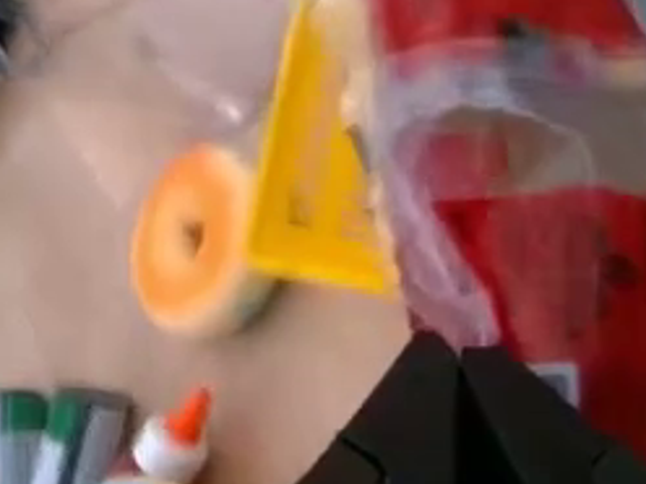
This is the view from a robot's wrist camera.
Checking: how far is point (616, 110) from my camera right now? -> Estimated at 12.1 centimetres.
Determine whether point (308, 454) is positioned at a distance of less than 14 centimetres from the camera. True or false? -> false
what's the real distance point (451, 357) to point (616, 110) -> Roughly 5.0 centimetres in a straight line.
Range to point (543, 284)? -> Roughly 10.8 centimetres.
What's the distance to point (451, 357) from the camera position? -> About 9.6 centimetres from the camera.
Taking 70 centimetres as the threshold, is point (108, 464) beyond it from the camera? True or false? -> false
